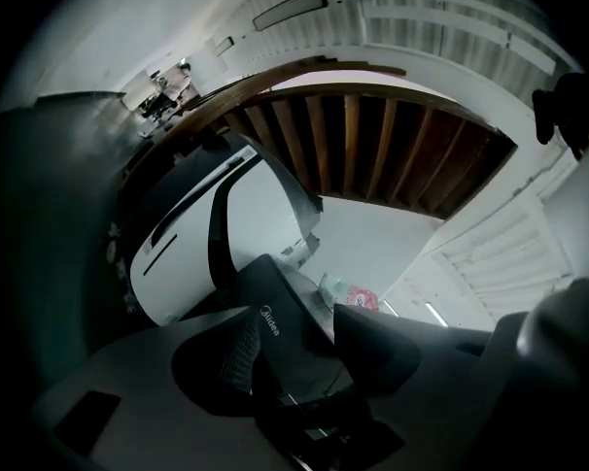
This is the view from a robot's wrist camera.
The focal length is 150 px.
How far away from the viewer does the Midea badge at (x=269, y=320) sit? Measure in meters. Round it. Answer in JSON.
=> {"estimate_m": 0.19}
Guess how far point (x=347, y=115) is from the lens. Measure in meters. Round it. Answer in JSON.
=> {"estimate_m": 0.87}
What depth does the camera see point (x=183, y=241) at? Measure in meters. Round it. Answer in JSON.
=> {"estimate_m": 0.45}
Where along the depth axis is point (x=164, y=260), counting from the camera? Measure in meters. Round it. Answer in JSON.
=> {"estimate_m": 0.44}
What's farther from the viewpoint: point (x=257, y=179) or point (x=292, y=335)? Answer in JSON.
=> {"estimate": "point (x=257, y=179)"}
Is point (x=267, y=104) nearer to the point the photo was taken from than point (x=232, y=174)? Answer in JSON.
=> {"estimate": false}
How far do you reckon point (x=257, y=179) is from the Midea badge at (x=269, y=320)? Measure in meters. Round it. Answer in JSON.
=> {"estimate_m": 0.45}
